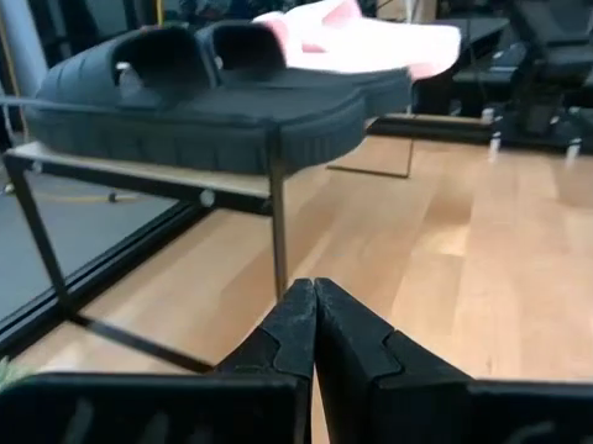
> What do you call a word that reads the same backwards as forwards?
A palindrome.
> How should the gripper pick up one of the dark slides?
Grip it by the edge of the strap or sole and lift slowly so it doesn't knock the other items off the rack.
> I'd like the distance from the camera to the black slides at (188, 86). I need it in inches. Round it.
10
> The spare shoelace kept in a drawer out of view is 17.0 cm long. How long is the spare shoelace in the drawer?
17.0 cm
> What's the camera's distance to the point at (125, 306) (inches)? Round it.
13
> Please tell me the depth of the point at (250, 137) as seen from the camera. I need it in inches. Round it.
7
> What's the as-the-crow-flies distance from the point at (31, 152) to the black slides at (188, 86) (inches)? Round it.
4
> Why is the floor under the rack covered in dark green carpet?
It isn't; it's light wood-look flooring.
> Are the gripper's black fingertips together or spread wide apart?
Together.
